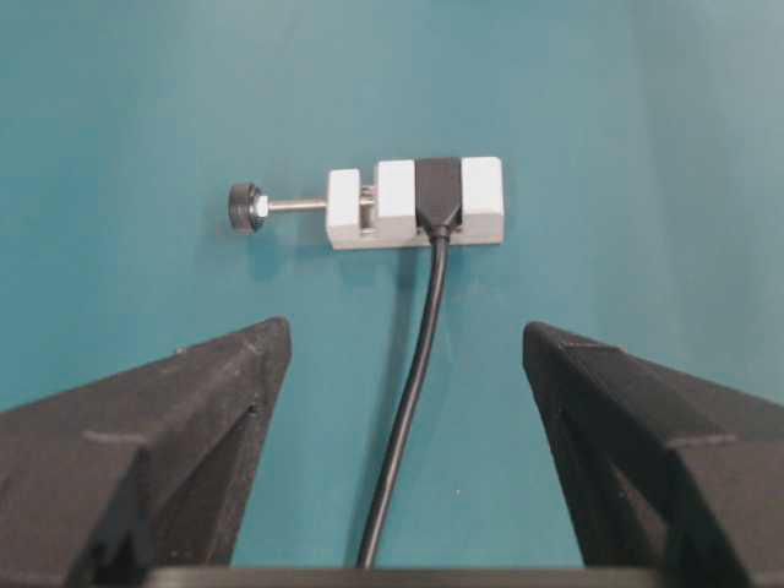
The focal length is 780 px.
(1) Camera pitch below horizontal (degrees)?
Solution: 63
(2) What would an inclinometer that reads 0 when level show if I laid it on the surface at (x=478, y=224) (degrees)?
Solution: 88
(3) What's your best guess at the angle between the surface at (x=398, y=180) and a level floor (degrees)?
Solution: 2
